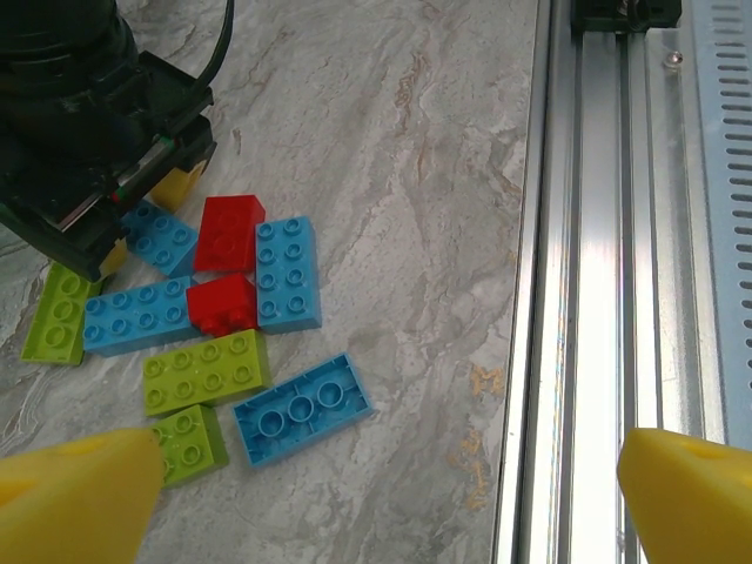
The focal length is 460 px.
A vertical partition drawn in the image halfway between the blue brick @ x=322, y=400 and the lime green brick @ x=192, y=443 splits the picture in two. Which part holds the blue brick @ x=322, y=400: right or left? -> Right
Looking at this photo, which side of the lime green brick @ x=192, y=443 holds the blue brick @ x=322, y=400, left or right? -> Right
